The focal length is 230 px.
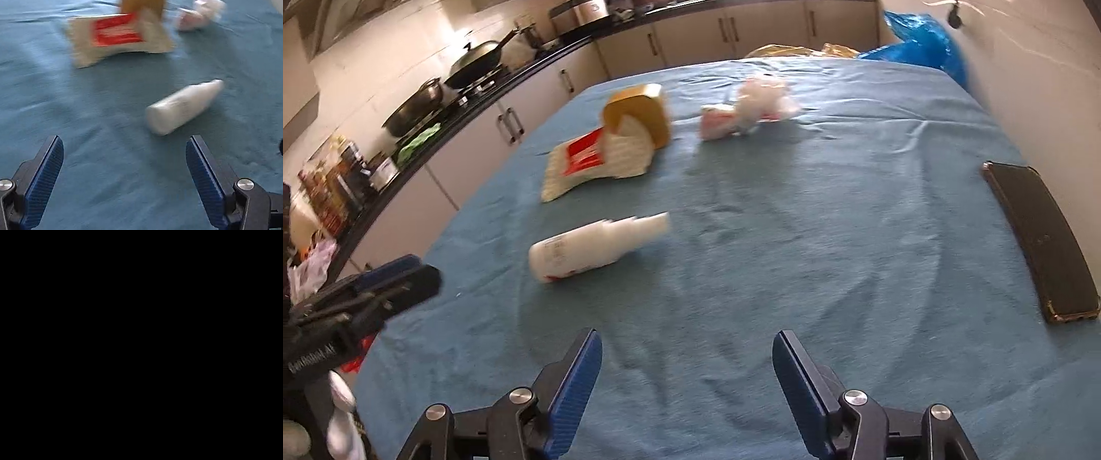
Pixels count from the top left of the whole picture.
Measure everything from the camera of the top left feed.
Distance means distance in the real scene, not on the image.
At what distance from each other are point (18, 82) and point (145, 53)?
161mm

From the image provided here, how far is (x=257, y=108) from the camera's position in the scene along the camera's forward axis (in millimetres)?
260

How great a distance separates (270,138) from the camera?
0.768 feet

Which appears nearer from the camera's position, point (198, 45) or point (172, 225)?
point (172, 225)

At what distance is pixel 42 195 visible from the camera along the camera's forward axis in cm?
8.3

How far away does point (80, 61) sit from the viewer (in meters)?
0.251

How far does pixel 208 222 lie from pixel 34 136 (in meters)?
0.167

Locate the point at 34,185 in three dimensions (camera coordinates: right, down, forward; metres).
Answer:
(-0.040, 0.028, 0.077)

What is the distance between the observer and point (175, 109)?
0.201 m

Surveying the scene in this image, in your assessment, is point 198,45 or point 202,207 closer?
point 202,207

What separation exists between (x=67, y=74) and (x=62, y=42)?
0.062 metres

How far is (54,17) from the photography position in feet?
1.003

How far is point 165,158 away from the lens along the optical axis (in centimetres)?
20.2

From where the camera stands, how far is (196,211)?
17.5 centimetres

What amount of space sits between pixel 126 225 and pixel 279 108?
0.238 m

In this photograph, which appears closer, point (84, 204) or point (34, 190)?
point (34, 190)

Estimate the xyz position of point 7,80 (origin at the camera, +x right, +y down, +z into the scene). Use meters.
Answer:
(-0.147, -0.033, 0.219)

